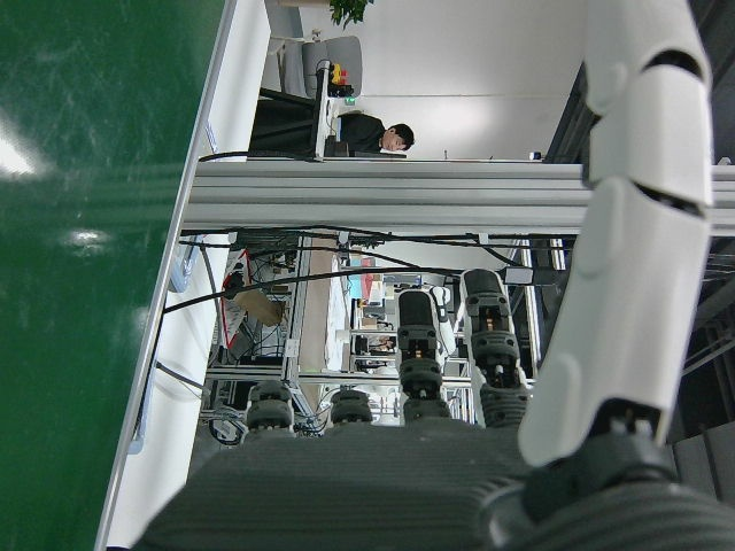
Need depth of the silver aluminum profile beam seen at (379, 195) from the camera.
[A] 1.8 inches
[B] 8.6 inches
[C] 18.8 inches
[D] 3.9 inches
[C]
